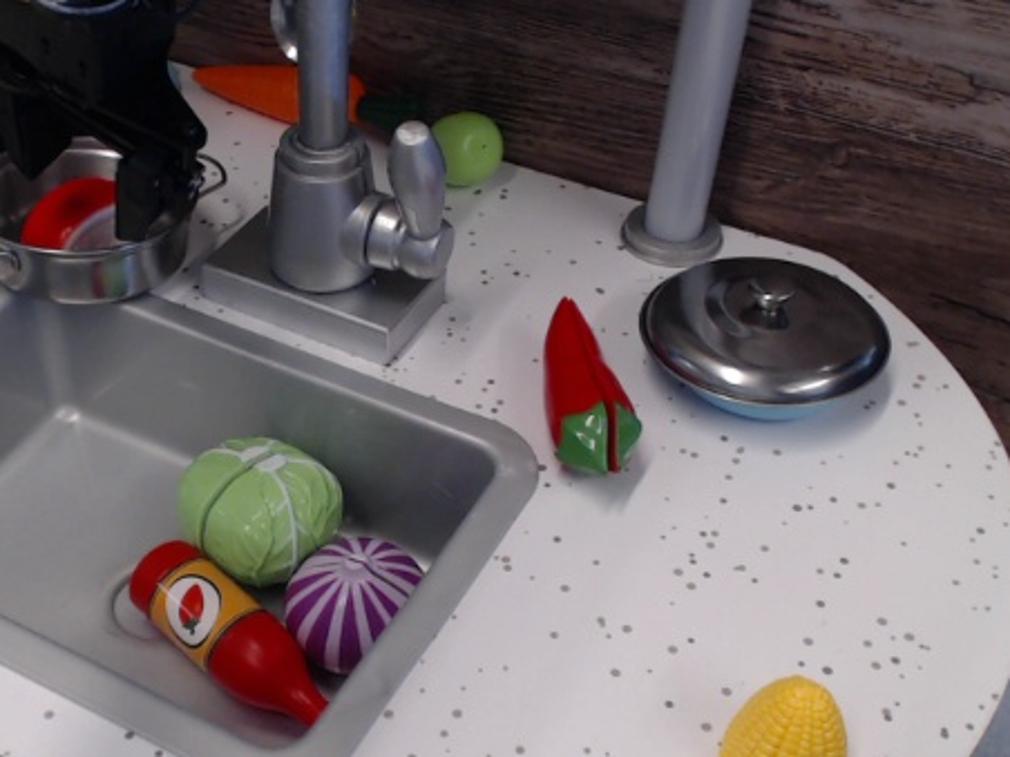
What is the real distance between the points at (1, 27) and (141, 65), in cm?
5.3
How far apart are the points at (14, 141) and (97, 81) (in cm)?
7.1
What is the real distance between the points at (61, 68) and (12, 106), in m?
0.041
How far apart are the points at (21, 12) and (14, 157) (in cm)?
6.1
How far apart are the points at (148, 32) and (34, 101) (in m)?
0.064
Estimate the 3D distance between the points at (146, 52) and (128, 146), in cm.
3.4
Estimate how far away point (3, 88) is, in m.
0.502
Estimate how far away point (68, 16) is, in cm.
43.9
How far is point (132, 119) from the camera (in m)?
0.481
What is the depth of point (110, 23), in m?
0.446
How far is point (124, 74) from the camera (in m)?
0.482
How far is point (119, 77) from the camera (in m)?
0.481
